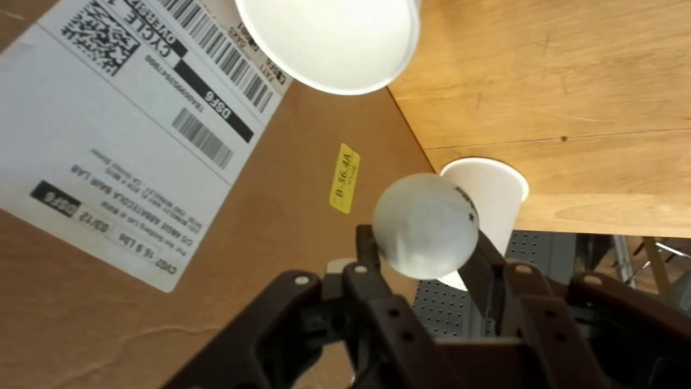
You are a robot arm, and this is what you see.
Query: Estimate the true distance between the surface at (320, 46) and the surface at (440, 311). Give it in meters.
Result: It comes to 0.907 meters.
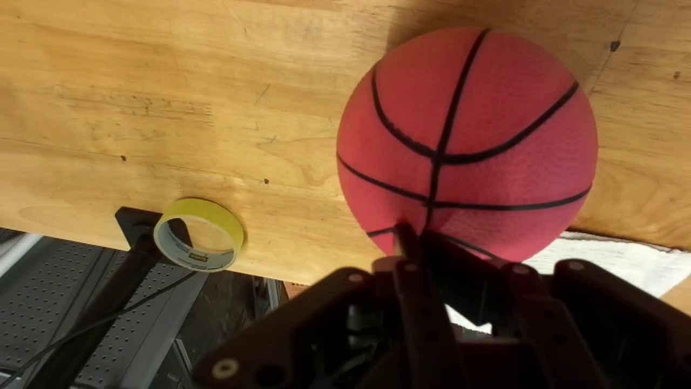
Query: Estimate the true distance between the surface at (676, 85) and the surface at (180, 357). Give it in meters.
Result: It comes to 1.231 meters.
